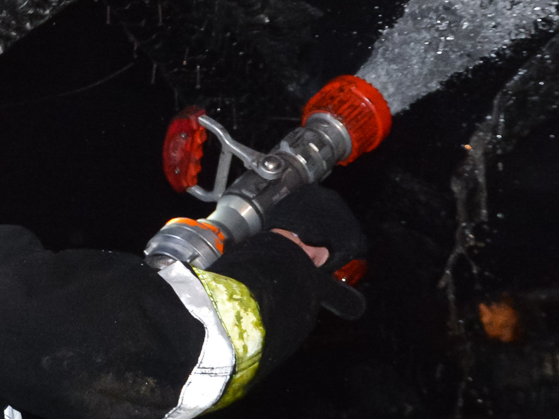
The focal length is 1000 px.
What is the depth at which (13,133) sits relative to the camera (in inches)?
119

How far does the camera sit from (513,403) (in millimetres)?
3153

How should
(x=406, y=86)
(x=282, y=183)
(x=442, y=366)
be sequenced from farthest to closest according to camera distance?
(x=442, y=366), (x=406, y=86), (x=282, y=183)

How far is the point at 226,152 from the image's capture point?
2.00 metres

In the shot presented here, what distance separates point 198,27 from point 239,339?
3.34ft

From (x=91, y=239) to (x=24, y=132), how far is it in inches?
22.8

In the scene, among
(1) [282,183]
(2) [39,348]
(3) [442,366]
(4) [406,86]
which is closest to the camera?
(2) [39,348]

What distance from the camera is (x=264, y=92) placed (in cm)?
269

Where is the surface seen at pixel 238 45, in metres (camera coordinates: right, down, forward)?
(-0.10, -0.42, 2.57)

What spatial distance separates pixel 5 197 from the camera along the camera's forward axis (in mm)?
3279

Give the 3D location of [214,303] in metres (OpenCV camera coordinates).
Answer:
(-0.11, 0.16, 1.67)

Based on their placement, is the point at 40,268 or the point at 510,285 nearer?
the point at 40,268

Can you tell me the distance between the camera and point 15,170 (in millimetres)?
3171

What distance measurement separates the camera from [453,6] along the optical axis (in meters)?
2.54

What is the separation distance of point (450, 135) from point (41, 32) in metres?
1.14

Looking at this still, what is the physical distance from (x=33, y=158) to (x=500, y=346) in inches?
62.3

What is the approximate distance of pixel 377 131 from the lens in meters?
2.14

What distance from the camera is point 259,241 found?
6.10 ft

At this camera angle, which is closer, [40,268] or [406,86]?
[40,268]

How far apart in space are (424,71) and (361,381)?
4.03 feet

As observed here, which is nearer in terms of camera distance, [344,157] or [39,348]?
[39,348]

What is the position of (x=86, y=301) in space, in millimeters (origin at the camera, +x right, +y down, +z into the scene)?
(-299, 143, 1555)

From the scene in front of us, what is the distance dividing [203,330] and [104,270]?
0.19 meters
